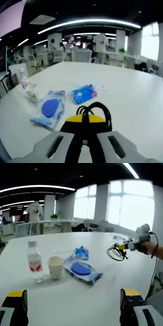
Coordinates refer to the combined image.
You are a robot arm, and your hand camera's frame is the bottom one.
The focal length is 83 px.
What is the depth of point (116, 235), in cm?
140.9
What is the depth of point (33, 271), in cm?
29.1
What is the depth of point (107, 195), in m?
2.126
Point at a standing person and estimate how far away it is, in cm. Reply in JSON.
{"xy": [34, 212], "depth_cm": 213.8}
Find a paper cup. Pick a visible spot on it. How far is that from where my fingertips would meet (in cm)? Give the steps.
Where the fingertips would meet: at (68, 287), depth: about 12.4 cm
Paper cup: at (55, 267), depth: about 31.0 cm
Forward = object depth - fingertip depth = 31.0 - 12.4 = 18.6 cm
Right of the fingertips: about -5.4 cm
Down from the fingertips: about -0.4 cm
Distance = sqrt(forward^2 + right^2 + down^2) = sqrt(18.6^2 + (-5.4)^2 + (-0.4)^2) = 19.4 cm
